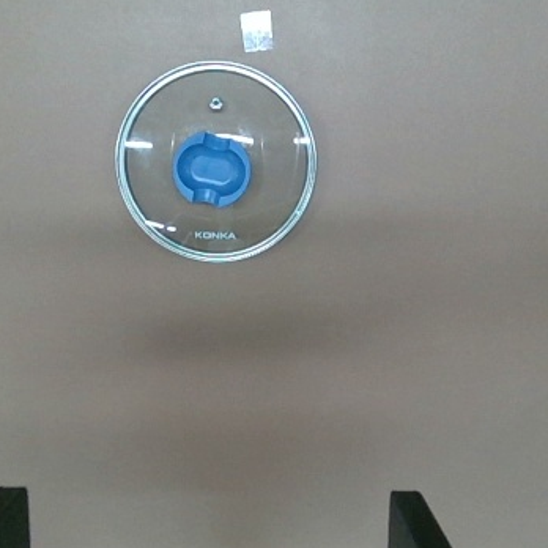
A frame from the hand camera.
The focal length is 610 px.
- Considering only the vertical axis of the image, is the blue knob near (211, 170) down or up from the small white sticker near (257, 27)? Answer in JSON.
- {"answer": "down"}
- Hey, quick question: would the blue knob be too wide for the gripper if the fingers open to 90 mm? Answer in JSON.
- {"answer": false}
